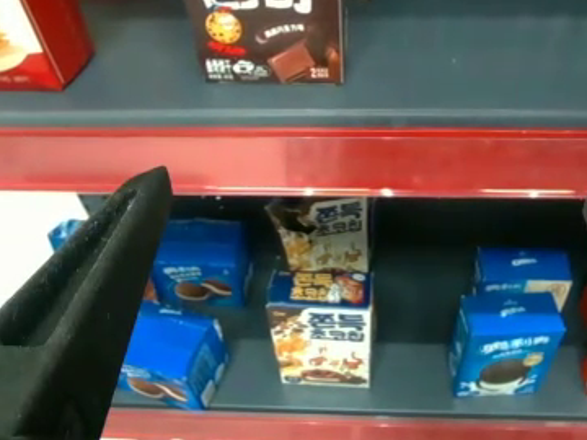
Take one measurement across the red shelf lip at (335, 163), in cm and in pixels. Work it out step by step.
Real size ~ 3.9 cm
Edge pixels: (335, 194), (336, 128)
Size in the image = sqrt((336 - 335)**2 + (194 - 128)**2) = 66 px
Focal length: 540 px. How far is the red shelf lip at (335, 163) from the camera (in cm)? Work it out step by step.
Distance from the camera = focal length * real size / size in the image = 540 * 3.9 / 66 = 31.9 cm
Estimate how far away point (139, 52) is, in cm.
37.4
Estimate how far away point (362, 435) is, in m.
0.65
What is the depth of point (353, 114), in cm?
31.7
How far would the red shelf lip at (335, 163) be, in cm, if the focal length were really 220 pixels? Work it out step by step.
Distance from the camera = focal length * real size / size in the image = 220 * 3.9 / 66 = 13.0 cm
